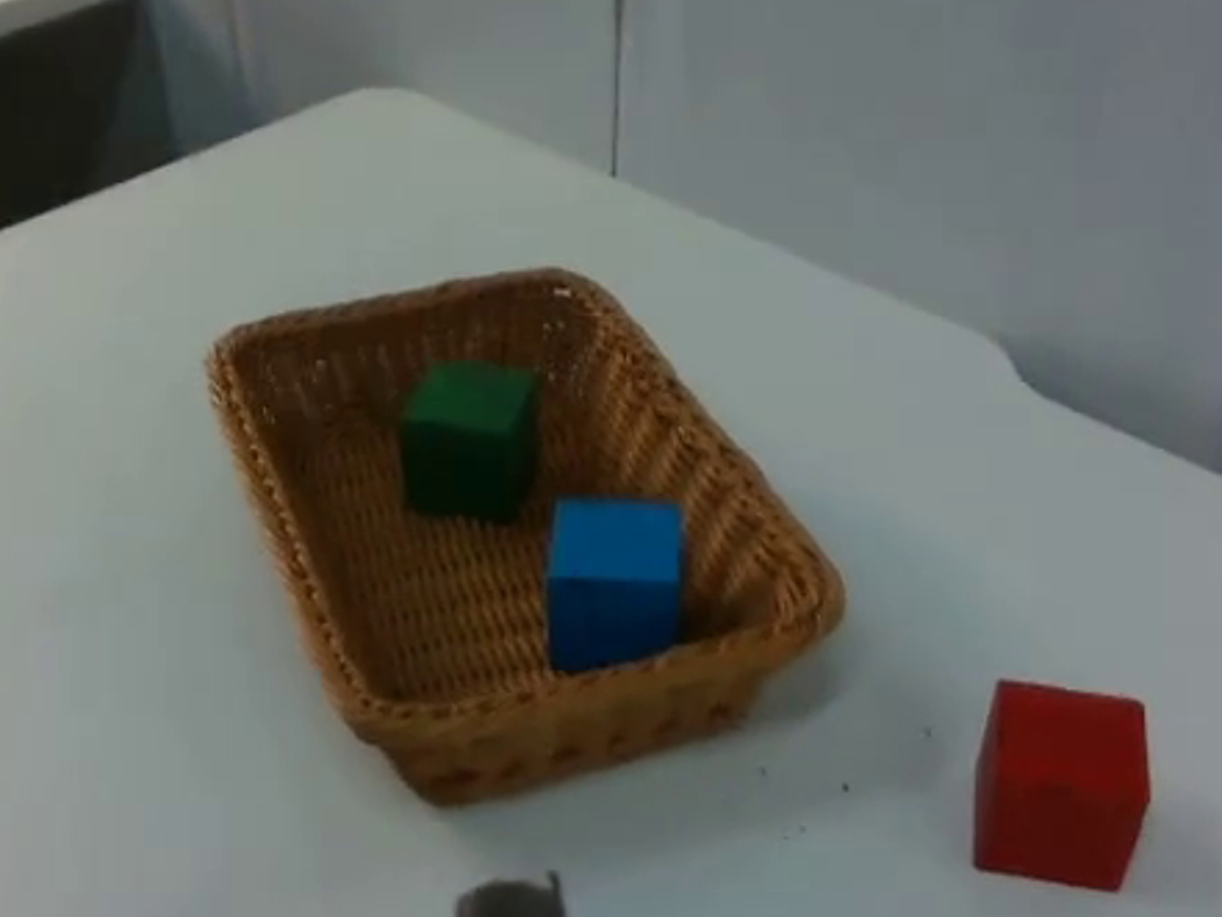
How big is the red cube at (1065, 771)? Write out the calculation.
Actual size ≈ 6.5 cm
Endpoints: (1049, 881), (1077, 695)
Size in pixels = √((1077 − 1049)² + (881 − 695)²) = 188 px
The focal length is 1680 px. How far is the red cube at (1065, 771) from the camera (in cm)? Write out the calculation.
Distance = focal length × actual size ÷ size in pixels = 1680 × 6.5 ÷ 188 = 58.1 cm
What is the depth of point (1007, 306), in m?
0.854
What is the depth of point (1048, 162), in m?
0.797
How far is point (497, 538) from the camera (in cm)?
74.3
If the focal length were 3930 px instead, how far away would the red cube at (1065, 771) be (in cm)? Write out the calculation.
Distance = focal length × actual size ÷ size in pixels = 3930 × 6.5 ÷ 188 = 135.9 cm
